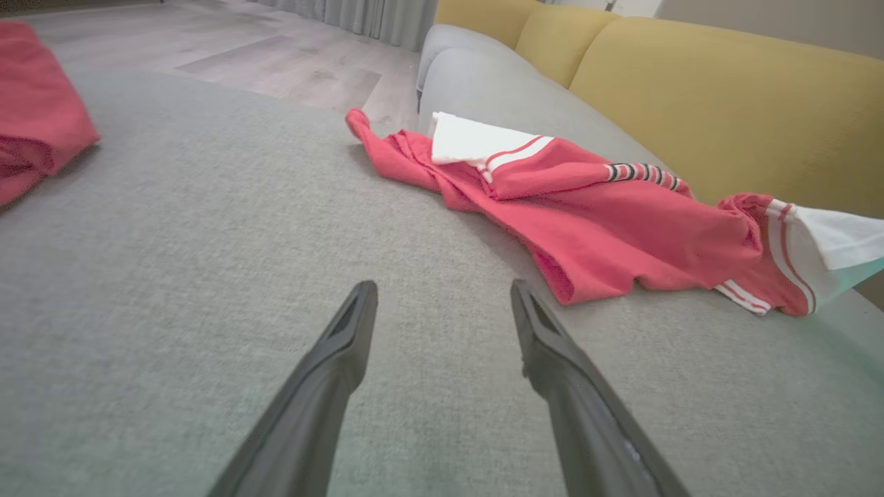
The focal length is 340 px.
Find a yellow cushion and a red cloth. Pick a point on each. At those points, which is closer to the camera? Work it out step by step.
Yellow cushion: at (563, 26), depth ≈ 169.1 cm
Red cloth: at (612, 232), depth ≈ 24.9 cm
Compare the depths: 24.9 < 169.1
Closer: red cloth
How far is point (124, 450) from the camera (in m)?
0.100
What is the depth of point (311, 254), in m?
0.176
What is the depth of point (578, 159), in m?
0.280
